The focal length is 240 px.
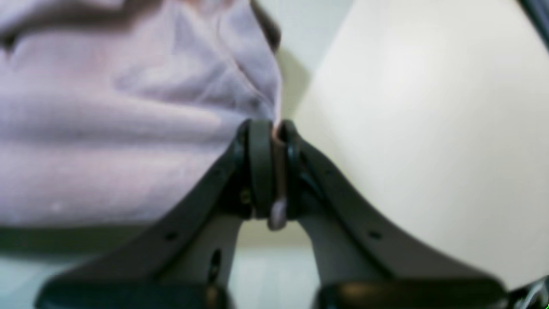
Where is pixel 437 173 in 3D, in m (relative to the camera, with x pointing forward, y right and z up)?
(0.226, 0.157, -0.018)

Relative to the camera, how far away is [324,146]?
0.660ft

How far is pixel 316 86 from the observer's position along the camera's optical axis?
202 millimetres

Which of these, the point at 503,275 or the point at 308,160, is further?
the point at 503,275

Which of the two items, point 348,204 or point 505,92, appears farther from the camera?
point 505,92

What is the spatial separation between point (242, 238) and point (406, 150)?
168mm

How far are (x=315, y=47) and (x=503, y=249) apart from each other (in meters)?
0.283

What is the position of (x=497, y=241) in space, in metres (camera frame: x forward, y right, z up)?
(0.240, 0.231, -0.090)

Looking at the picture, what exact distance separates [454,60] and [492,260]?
209 mm

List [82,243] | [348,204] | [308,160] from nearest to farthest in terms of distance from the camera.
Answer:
[348,204] → [308,160] → [82,243]

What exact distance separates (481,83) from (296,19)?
206 millimetres

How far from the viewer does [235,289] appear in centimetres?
18.1

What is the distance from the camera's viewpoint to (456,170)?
0.758ft

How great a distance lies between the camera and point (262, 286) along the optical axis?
0.186 meters

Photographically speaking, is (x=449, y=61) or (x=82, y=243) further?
(x=449, y=61)

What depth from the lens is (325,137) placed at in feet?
0.663

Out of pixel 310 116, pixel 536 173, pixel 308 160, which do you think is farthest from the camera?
pixel 536 173

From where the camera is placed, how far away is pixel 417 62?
22.6 centimetres

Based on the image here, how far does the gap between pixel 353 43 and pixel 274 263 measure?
0.202m

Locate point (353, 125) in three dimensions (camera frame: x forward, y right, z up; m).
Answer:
(0.208, 0.069, 0.026)

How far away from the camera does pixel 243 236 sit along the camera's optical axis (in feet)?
0.606

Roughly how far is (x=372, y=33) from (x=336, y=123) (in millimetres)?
93

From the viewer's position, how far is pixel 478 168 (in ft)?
0.778
